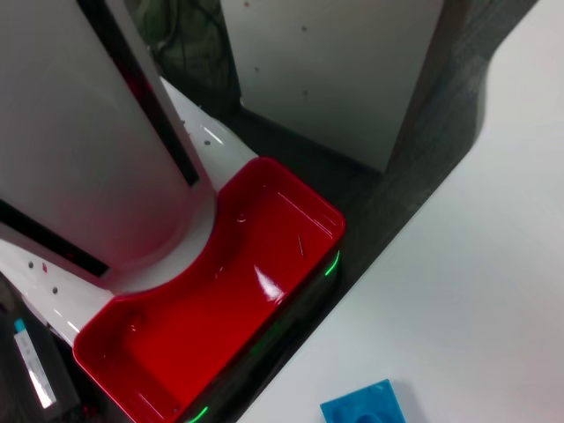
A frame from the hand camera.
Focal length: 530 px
Relative to the camera, is the red tub at (229, 291) farther off than pixel (349, 332)?
yes

How much distance separates the camera from pixel (235, 166) in metres? Answer in a sentence.
That's 0.797 meters.

Does pixel (349, 151) or pixel (373, 341) sit farther from the camera? Answer in a sentence.
My answer is pixel (349, 151).

